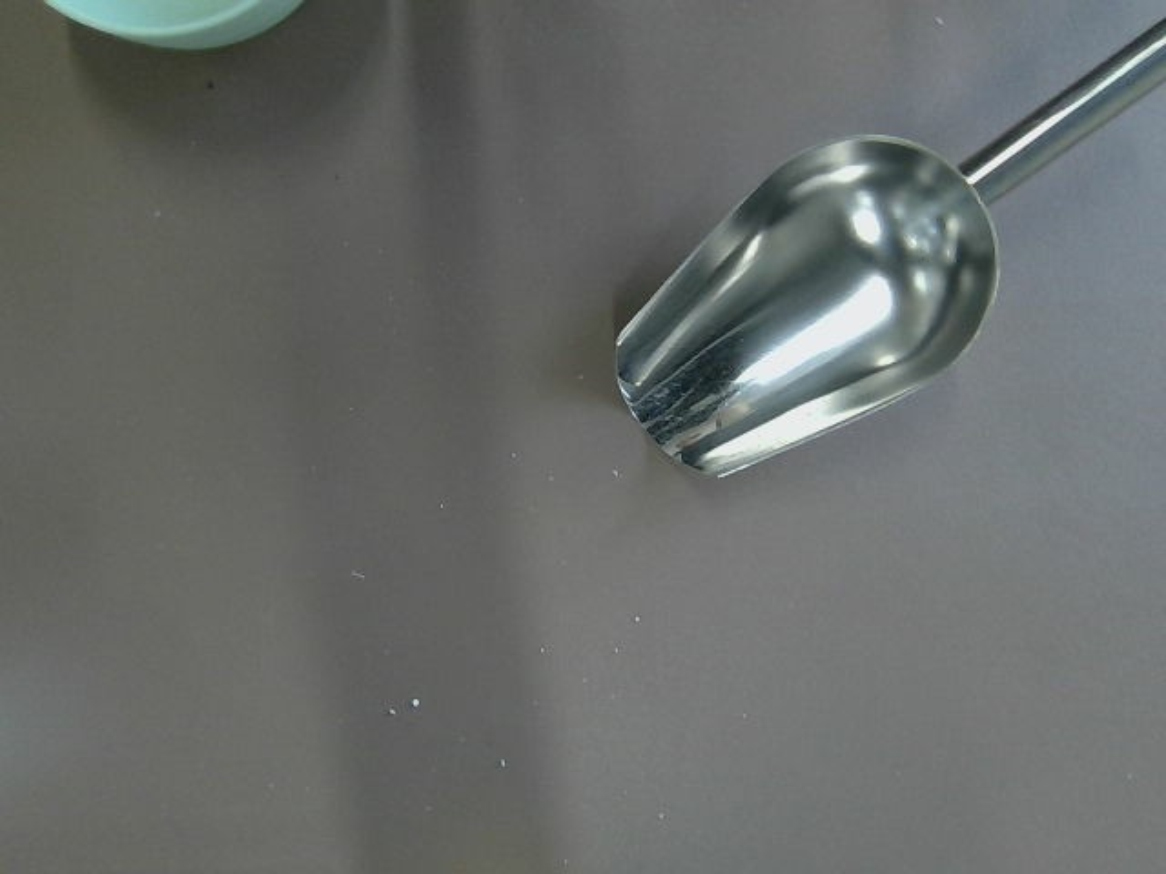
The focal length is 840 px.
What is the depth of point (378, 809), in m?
0.36
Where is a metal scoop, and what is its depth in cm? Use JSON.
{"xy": [844, 283], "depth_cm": 32.1}
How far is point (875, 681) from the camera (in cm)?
35.4
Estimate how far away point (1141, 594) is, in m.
0.35
